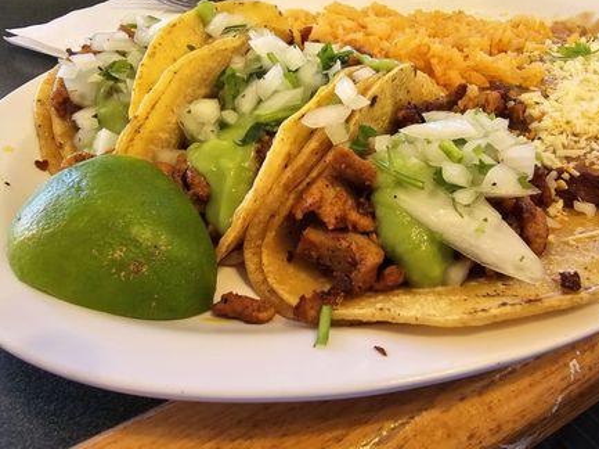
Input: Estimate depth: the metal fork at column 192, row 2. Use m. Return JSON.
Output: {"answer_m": 0.475}
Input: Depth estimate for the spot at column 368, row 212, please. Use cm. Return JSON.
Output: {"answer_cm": 31.5}
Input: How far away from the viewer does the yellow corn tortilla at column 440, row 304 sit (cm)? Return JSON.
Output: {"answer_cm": 28.6}
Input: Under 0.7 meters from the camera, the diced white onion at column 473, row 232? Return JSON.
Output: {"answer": true}
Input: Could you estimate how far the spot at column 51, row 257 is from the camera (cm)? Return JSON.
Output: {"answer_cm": 28.2}
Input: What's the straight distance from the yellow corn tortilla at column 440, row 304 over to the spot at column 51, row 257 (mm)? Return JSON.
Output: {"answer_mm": 117}
